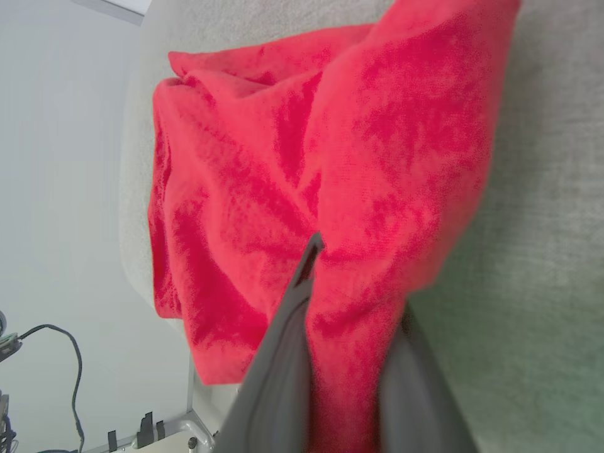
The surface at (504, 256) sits 0.086 m from the camera.
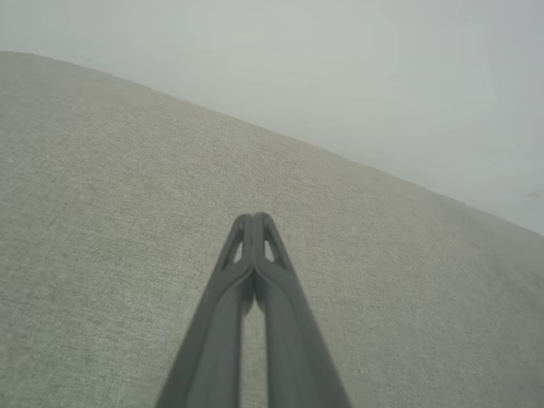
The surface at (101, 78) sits 0.414 m from the camera.
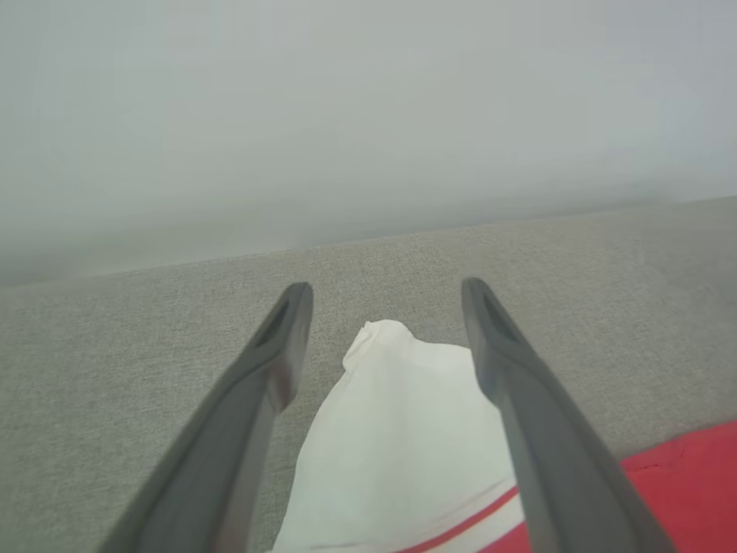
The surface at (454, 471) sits 0.199 m from the camera.
